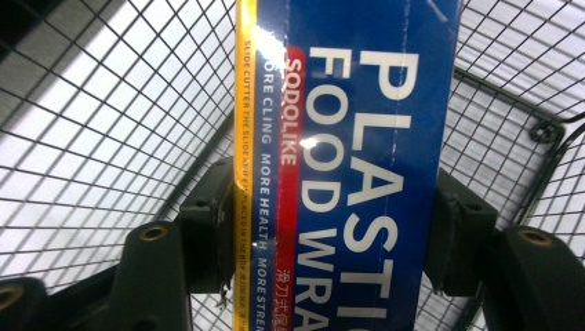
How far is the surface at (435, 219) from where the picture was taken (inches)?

It's about 2.7 inches away.

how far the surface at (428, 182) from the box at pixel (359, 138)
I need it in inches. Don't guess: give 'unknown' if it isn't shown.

Roughly 0.7 inches.

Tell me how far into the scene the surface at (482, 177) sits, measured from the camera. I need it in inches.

I'd say 7.8 inches.

